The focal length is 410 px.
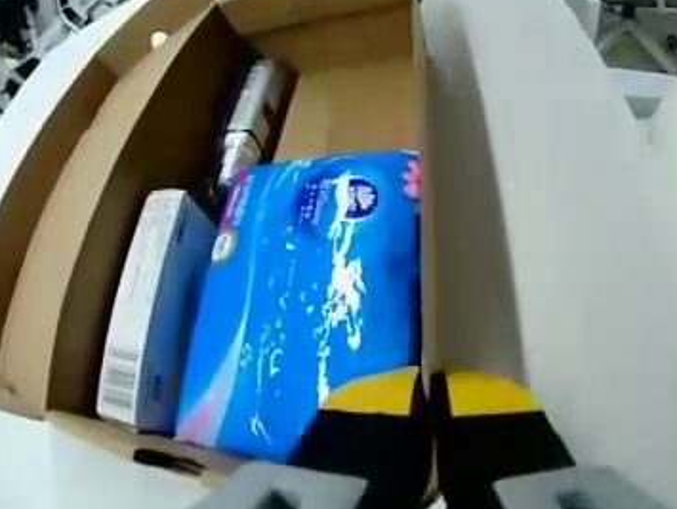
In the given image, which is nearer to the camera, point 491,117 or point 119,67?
point 491,117

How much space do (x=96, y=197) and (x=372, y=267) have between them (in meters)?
0.142

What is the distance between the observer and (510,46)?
26.5 centimetres

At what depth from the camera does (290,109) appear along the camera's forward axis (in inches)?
11.42

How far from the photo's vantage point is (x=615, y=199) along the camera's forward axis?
0.607 ft

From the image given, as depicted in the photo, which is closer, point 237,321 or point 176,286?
point 237,321

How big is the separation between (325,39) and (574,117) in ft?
0.630

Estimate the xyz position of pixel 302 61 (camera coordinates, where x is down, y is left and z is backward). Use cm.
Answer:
(-15.0, 3.4, -29.4)

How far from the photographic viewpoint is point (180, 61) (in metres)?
0.224

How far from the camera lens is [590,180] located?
0.195 meters

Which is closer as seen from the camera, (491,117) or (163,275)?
(163,275)

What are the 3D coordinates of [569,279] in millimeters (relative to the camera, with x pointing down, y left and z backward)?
(15, -114, -177)

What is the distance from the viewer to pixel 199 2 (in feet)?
0.855

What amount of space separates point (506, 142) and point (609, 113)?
7.9cm

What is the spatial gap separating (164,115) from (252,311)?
0.138 meters

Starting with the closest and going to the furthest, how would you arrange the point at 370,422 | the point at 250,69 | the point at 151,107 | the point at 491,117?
the point at 370,422 → the point at 151,107 → the point at 491,117 → the point at 250,69

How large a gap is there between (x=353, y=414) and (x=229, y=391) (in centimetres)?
7.4

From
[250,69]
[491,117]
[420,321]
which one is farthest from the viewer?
[250,69]

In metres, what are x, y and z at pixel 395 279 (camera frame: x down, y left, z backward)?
(0.009, -0.020, -0.143)

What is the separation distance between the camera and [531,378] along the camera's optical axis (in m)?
0.164

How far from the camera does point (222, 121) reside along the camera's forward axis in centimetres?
26.4

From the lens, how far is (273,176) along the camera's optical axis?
0.601ft

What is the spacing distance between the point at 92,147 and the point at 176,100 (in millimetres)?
77
